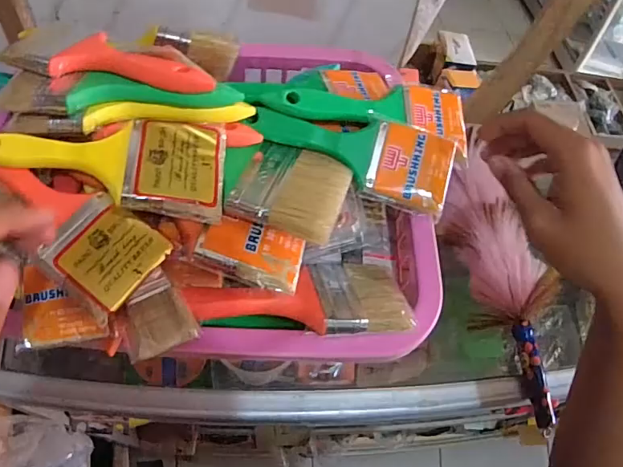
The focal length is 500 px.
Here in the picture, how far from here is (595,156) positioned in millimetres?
264

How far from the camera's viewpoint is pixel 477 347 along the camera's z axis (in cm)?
63.3

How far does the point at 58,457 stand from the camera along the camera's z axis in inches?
23.49

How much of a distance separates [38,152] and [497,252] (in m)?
0.451

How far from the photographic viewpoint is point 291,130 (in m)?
0.390

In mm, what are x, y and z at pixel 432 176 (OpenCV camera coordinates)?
(99, -45, 392)

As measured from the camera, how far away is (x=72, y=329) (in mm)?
294

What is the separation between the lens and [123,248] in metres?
0.310

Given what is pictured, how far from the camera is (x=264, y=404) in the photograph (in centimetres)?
45.3

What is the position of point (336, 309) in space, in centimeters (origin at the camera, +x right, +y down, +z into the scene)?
(1.8, 5.3, 34.3)

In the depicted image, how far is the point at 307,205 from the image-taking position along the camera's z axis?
0.353 metres

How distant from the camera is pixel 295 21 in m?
0.568

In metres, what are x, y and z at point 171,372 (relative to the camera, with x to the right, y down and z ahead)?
(-0.171, 0.174, 0.579)
